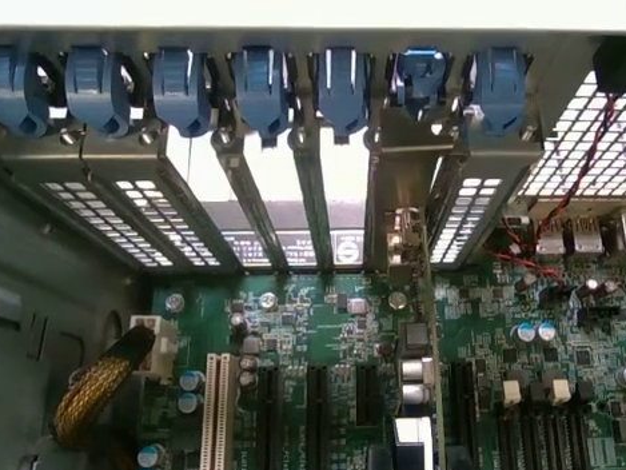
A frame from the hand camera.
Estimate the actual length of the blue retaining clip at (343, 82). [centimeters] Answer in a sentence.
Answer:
Measured along its longest side, the blue retaining clip at (343, 82) is about 2.4 cm.
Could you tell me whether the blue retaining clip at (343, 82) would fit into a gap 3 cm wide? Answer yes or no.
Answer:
yes
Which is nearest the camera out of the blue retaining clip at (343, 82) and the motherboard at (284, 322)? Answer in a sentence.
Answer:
Of the two, the blue retaining clip at (343, 82) and the motherboard at (284, 322), the one nearest the camera is the blue retaining clip.
